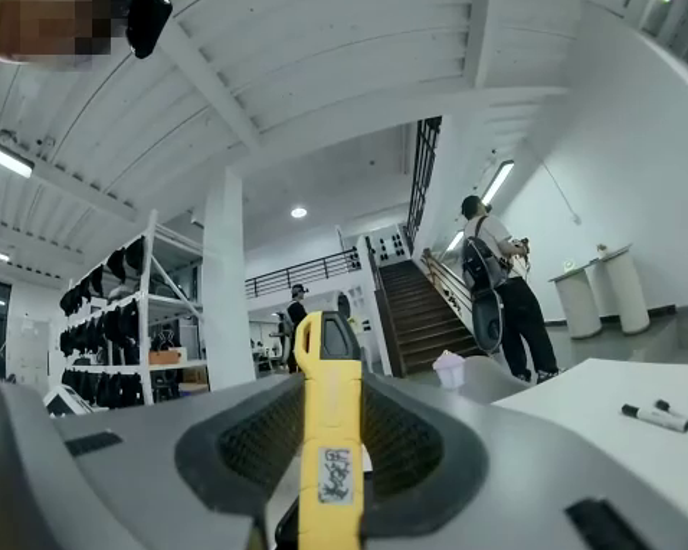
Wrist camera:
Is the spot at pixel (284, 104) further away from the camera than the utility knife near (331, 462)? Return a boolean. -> true
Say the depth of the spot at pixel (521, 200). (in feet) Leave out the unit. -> 9.0
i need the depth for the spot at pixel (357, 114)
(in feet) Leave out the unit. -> 5.2
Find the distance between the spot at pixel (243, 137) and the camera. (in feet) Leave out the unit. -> 5.2
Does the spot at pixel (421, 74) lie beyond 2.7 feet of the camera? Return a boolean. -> true
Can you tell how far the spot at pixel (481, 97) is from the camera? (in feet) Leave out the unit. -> 4.7
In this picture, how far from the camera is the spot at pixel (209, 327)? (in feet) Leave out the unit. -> 4.5
